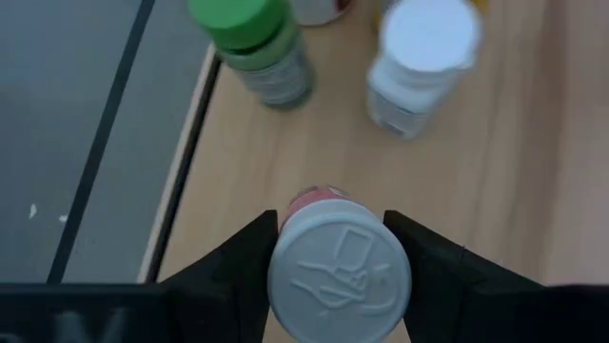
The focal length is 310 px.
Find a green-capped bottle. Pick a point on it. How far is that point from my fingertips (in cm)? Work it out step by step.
Where the fingertips would meet: at (335, 228), depth ≈ 11.0 cm
Green-capped bottle: at (250, 27), depth ≈ 14.0 cm
Forward = object depth - fingertip depth = 14.0 - 11.0 = 3.0 cm
Right of the fingertips ≈ -3.6 cm
Down from the fingertips ≈ -8.6 cm
Total distance = sqrt(forward^2 + right^2 + down^2) = sqrt(3.0^2 + (-3.6)^2 + (-8.6)^2) = 9.8 cm
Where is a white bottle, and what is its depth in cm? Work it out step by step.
Location: (430, 30)
Edge pixels: (379, 53), (458, 76)
Apparent size = sqrt((458 - 379)^2 + (76 - 53)^2) = 82 px
Actual size ≈ 3.6 cm
Depth = focal length * actual size / apparent size = 310 * 3.6 / 82 = 13.6 cm
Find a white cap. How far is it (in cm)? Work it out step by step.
Location: (339, 271)
Edge pixels: (268, 277), (409, 277)
Apparent size = 409 - 268 = 141 px
Actual size ≈ 3.6 cm
Depth = focal length * actual size / apparent size = 310 * 3.6 / 141 = 7.9 cm
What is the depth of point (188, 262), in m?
0.225
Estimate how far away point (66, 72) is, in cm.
134.2
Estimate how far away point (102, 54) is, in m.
1.314
